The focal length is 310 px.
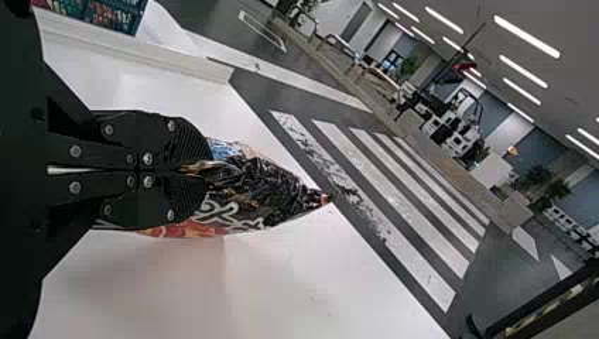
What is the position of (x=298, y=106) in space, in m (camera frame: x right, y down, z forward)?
(-0.067, -0.746, 3.721)

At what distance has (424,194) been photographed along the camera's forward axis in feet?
13.603

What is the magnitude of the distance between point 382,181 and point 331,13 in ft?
31.880

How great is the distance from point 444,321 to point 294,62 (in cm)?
485.0

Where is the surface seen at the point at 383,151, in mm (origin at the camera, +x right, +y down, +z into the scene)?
(1166, -241, 4524)

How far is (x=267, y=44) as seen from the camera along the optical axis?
17.968ft

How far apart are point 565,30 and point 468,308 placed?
4.133 meters

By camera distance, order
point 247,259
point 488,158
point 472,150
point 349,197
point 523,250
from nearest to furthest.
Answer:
1. point 247,259
2. point 349,197
3. point 523,250
4. point 488,158
5. point 472,150

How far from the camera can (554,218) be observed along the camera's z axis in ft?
38.556

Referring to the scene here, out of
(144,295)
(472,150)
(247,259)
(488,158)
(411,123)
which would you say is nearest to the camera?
(144,295)

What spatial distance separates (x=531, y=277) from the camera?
4.206m

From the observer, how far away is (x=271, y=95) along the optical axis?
3.441m

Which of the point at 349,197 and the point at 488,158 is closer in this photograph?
the point at 349,197

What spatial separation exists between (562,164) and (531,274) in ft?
32.577

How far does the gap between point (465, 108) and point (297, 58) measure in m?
8.447

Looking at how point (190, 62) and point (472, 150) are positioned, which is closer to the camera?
point (190, 62)

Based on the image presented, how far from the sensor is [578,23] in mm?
3784

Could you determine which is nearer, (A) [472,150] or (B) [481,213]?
(B) [481,213]

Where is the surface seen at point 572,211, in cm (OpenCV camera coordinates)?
(1020.4, 163.7, 1156.2)

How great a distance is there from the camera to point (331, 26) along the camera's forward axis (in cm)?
1134.9

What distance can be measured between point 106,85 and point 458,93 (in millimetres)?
12259

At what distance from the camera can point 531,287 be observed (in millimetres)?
3847

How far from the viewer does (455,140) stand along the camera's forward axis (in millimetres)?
8429
